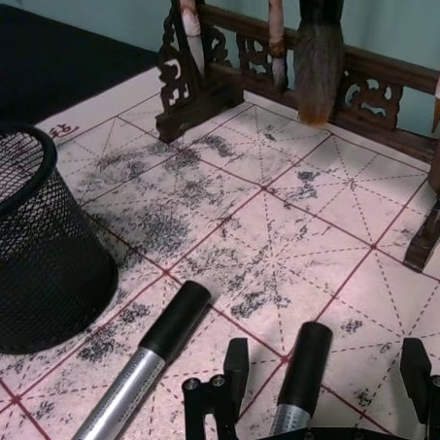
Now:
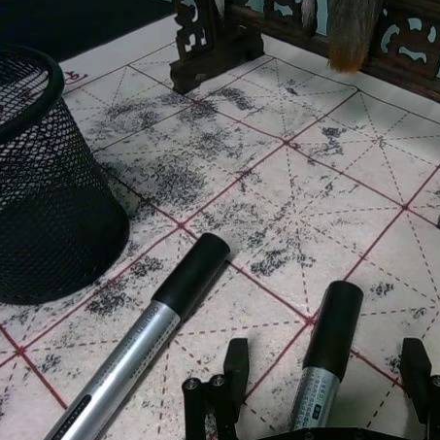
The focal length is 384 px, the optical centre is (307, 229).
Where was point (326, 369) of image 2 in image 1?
[298, 406]
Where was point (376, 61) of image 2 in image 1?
[341, 114]
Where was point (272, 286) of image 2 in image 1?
[250, 327]
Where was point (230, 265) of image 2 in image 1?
[212, 308]
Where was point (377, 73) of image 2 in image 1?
[343, 124]
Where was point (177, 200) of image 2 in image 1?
[162, 248]
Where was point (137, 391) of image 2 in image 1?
[125, 433]
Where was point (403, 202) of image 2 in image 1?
[372, 242]
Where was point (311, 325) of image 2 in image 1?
[286, 363]
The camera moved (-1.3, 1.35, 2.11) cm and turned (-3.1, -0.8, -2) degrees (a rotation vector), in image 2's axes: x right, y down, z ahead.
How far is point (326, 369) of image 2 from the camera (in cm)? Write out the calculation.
Match in image 1: (298, 406)
Lens distortion: small
Corrected for the turn = (298, 406) rotated by (3.1, 0.8, 2) degrees = (298, 381)
Disparity in x = 298 - 326 = -28 px
Pixels from centre = 298 - 307 = -9 px
Depth = (focal length · move right - pixels from centre · move ahead) / disparity = (384 · (-1.3) - (-9) · 2.11) / (-28) = (-499.2 - (-18.99)) / (-28) = -480.21 / (-28) = 17.2 cm
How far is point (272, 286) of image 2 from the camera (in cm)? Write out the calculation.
Match in image 1: (250, 327)
Lens distortion: small
Corrected for the turn = (250, 327) rotated by (3.1, 0.8, 2) degrees = (253, 303)
Disparity in x = 253 - 272 = -19 px
Pixels from centre = 253 - 307 = -54 px
Depth = (focal length · move right - pixels from centre · move ahead) / disparity = (384 · (-1.3) - (-54) · 2.11) / (-19) = (-499.2 - (-113.94)) / (-19) = -385.26 / (-19) = 20.3 cm
